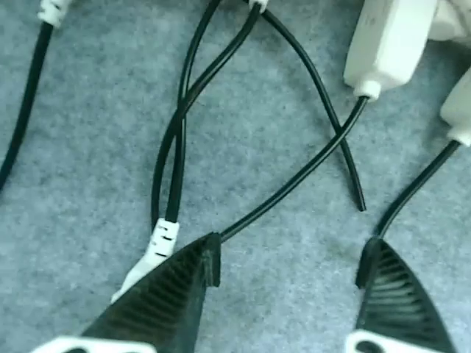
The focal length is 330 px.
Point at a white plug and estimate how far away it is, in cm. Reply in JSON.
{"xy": [393, 27], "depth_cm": 13.3}
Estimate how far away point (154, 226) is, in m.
0.15
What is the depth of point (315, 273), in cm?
15.9
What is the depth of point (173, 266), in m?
0.10
